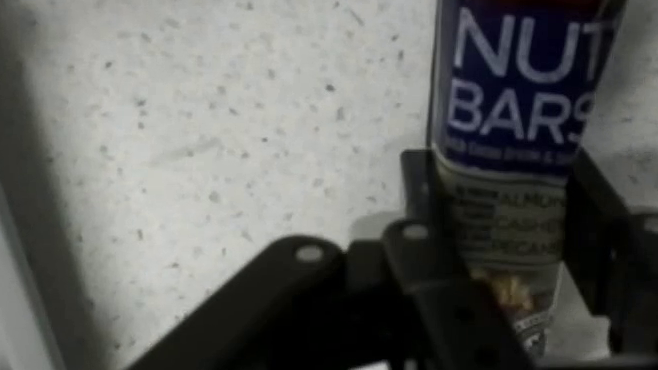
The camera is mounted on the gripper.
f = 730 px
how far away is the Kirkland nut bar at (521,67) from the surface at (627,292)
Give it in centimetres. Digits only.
4.3
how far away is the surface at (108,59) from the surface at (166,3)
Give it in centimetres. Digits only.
2.0
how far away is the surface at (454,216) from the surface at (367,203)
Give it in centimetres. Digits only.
4.7
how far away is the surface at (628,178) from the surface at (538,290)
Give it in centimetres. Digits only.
5.6
